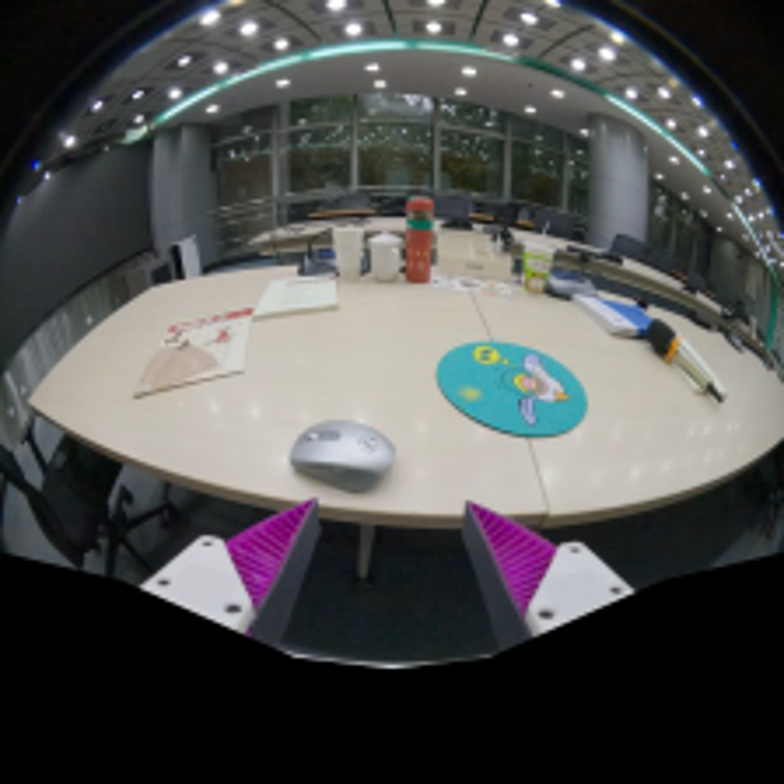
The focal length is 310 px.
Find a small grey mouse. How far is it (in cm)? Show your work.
Position in the image: (348, 456)
Edges: (331, 481), (354, 426)
Size in the image = √((354 − 331)² + (481 − 426)²) = 60 px
Actual size ≈ 5.4 cm
Distance = focal length × actual size ÷ size in the image = 310 × 5.4 ÷ 60 = 27.9 cm
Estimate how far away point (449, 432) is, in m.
0.324
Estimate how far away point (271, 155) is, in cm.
381.4
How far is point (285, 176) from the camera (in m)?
4.219
